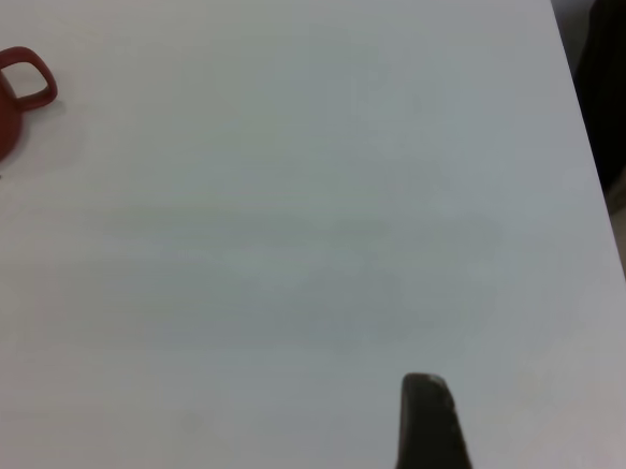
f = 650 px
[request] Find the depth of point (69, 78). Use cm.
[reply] 59.9 centimetres
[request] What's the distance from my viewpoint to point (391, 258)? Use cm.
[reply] 52.5 centimetres
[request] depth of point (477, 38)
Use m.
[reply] 0.657 metres
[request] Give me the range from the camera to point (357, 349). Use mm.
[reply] 484 millimetres
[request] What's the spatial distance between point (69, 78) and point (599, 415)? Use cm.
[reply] 52.1 centimetres
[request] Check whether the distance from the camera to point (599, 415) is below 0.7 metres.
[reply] yep
